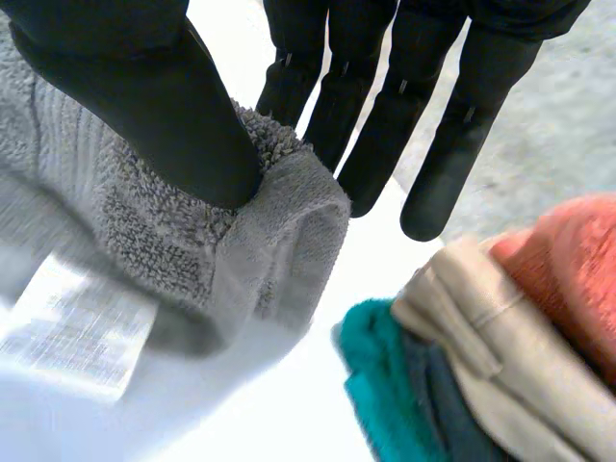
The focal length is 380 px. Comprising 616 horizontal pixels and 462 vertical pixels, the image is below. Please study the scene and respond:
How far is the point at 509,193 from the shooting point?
1.723ft

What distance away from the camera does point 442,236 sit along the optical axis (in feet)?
1.902

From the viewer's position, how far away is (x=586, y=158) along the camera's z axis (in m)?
0.476

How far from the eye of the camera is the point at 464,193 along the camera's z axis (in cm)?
55.4

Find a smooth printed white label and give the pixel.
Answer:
[72, 331]
